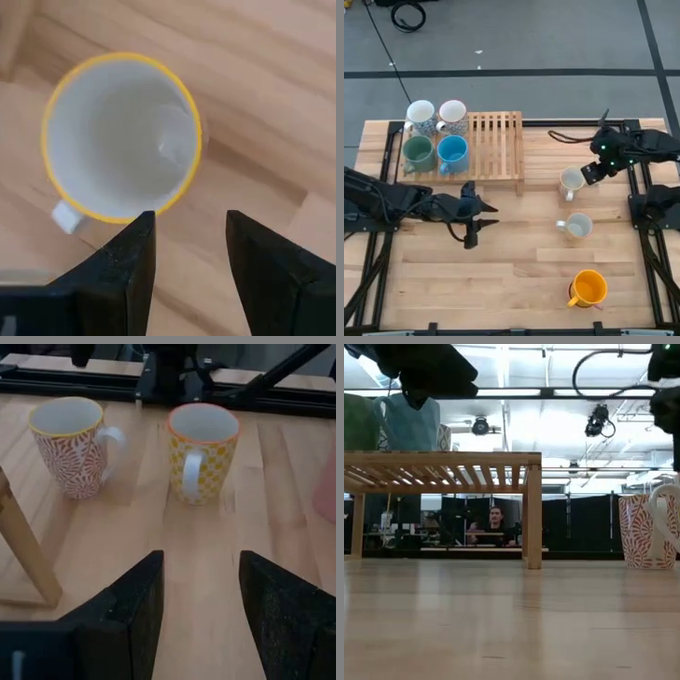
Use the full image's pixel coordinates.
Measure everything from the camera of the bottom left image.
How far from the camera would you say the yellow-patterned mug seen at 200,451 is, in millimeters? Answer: around 328 millimeters
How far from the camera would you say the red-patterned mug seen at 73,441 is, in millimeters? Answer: around 329 millimeters
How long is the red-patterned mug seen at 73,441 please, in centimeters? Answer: around 11.7 centimeters
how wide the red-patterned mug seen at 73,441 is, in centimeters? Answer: around 8.2 centimeters
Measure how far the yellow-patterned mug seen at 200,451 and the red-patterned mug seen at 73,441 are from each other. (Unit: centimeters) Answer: around 14.0 centimeters
